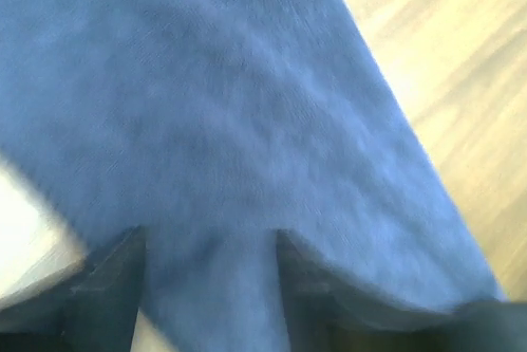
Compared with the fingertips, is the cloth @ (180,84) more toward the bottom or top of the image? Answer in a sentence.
The cloth @ (180,84) is closer to the top edge than the fingertips.
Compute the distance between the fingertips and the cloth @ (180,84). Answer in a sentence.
Distance is 5.7 cm.
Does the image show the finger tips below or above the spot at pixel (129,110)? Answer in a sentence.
The finger tips appear below the spot at pixel (129,110) in the image.
